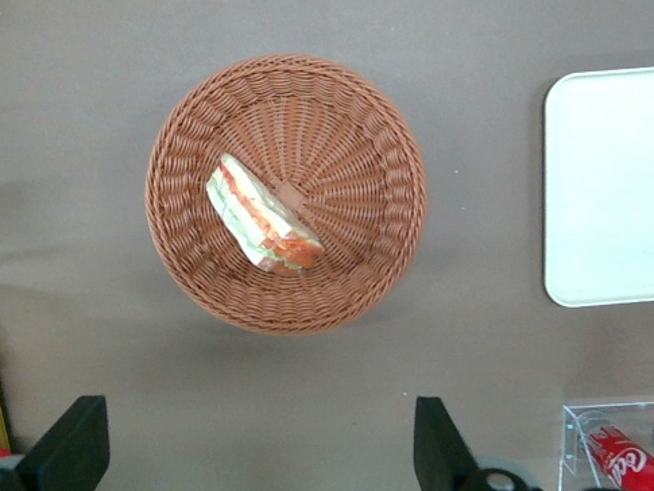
Please tell me the depth of point (105, 270) as seen from the camera. (in inches)
23.9in.
Find out if point (171, 88) is farther than 18in from the camera
Yes.
dist point (91, 109) to point (607, 26)? (in inches)
22.7in.
Point (619, 305) is less than 30in from camera, true?
Yes.
distance camera point (91, 109)
(in inches)
22.5in.
Looking at this photo, what's the depth of point (607, 26)? (in inches)
22.7in.
What's the depth to point (155, 374)? (in inches)
25.0in.
Distance of point (58, 74) from the lens? (in inches)
22.2in.
